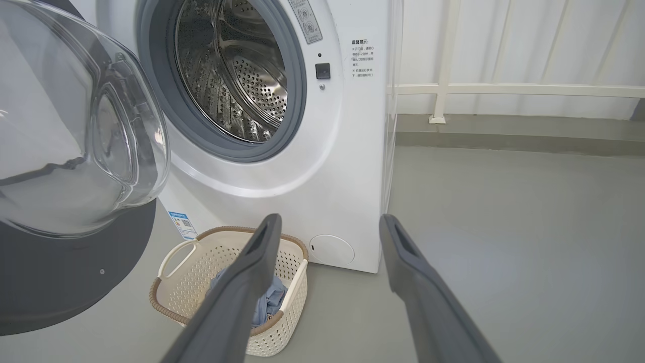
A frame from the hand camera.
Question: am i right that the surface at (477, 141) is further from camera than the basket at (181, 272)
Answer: yes

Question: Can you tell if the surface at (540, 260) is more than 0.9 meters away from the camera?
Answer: no

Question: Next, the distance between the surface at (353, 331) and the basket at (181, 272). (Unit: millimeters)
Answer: 367 millimeters

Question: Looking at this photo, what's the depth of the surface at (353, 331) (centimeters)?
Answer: 47.3 centimeters

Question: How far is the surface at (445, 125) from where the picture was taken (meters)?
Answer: 1.063 meters

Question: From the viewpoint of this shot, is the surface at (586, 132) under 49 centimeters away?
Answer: no

